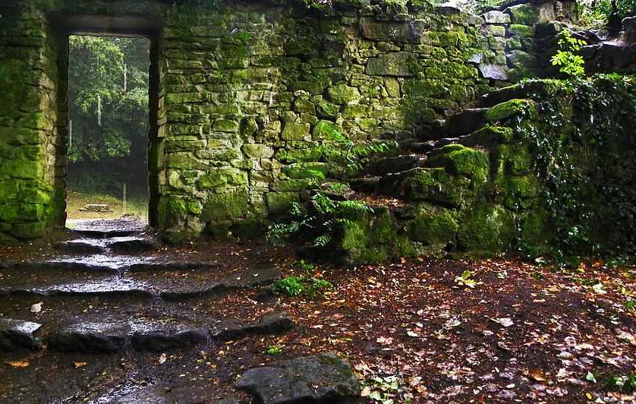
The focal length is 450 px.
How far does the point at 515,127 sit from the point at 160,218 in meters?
4.12

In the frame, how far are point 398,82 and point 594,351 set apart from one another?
14.1 feet

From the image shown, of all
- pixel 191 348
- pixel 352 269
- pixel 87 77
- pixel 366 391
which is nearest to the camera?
pixel 366 391

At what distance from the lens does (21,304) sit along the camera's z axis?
345cm

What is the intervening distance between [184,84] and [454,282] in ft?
12.4

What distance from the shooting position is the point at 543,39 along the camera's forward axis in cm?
670

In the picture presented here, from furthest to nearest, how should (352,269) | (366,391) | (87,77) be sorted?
(87,77) > (352,269) > (366,391)

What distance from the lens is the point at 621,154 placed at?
5273 millimetres

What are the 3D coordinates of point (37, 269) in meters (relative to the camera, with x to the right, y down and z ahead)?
(-2.66, 0.64, 4.20)

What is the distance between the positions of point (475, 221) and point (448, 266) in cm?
62

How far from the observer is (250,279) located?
408 cm

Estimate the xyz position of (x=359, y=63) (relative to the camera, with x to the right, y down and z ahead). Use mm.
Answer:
(547, -1846, 6006)

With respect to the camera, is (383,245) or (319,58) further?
(319,58)

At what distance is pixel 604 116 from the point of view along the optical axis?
5215 millimetres

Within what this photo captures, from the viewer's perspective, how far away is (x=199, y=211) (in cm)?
537

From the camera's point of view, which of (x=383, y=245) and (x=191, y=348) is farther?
(x=383, y=245)

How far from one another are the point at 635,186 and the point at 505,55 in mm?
2590

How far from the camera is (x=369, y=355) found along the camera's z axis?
284 centimetres

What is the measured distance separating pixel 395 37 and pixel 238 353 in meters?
4.80

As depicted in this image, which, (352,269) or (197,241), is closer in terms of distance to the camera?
(352,269)

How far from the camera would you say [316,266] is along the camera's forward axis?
4.34 m

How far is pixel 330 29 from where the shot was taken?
588cm

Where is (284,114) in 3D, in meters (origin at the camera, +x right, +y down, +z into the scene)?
(-0.42, -1.11, 5.68)
